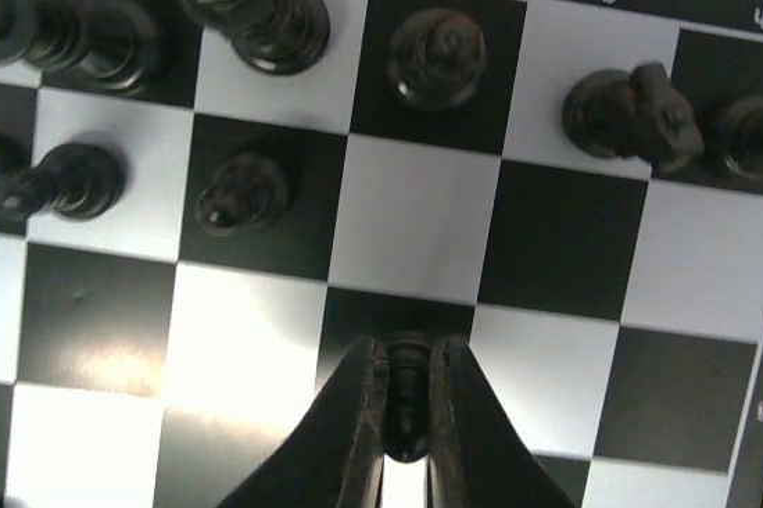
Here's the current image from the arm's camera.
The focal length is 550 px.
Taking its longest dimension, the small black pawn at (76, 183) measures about 22 millimeters.
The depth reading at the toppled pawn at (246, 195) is 96 millimeters.
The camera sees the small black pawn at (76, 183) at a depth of 100 millimeters.
